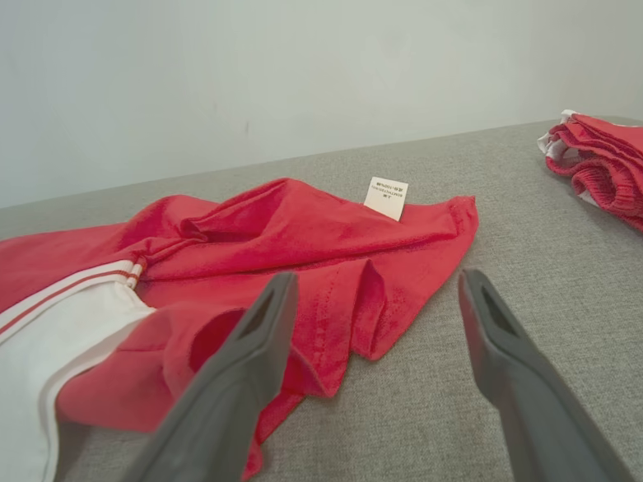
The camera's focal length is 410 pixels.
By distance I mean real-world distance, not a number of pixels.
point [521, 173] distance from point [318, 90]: 35.1 cm
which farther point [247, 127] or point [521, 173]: Point [247, 127]
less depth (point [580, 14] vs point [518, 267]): Point [518, 267]
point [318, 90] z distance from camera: 57.6 cm
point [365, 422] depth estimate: 16.2 cm
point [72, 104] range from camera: 60.9 cm
